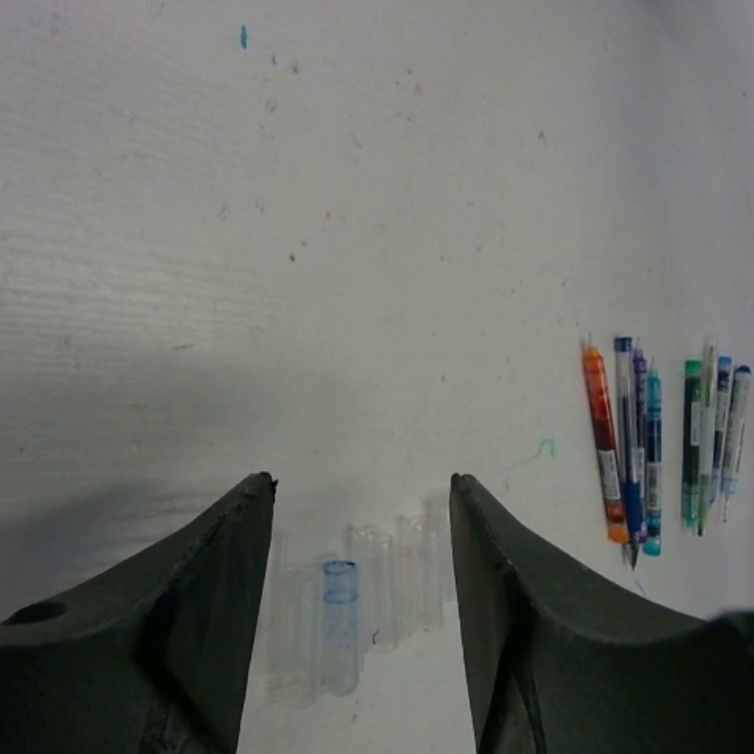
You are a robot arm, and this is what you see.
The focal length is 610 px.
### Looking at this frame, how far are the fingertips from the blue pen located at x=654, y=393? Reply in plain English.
The Euclidean distance from the gripper fingertips to the blue pen located at x=654, y=393 is 27.7 cm.

